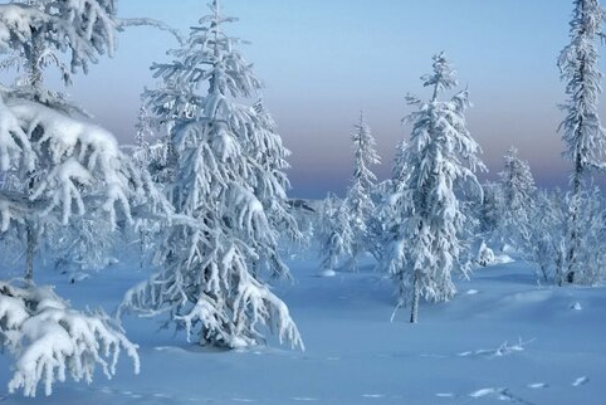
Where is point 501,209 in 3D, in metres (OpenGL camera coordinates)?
(20.53, -0.71, -61.87)

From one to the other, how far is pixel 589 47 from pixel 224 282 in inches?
815

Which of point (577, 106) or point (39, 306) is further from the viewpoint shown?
point (577, 106)

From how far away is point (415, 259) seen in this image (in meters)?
22.3

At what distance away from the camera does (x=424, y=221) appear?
2247 cm

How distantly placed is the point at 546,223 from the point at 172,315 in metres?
18.8

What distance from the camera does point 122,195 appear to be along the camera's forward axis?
526cm

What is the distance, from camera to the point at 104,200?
5556 millimetres

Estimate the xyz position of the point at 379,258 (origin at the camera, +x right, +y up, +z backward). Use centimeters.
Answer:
(400, -294, -3148)

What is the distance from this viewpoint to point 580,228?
1009 inches

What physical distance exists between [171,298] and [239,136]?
13.4 ft

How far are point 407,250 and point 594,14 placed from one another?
538 inches

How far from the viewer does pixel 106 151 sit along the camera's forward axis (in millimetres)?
5334

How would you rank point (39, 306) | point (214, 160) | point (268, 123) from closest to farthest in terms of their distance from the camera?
point (39, 306)
point (214, 160)
point (268, 123)

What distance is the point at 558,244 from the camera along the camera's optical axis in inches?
1027

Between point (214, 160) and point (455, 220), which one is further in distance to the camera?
point (455, 220)

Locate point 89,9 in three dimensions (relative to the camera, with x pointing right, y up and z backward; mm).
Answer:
(-2258, 2045, -6279)

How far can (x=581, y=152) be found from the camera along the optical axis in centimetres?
2604

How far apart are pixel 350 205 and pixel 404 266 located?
26.6 meters

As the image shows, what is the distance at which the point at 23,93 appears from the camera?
615cm

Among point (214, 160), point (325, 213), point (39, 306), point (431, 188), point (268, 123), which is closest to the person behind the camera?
point (39, 306)

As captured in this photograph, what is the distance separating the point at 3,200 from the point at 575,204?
2442cm
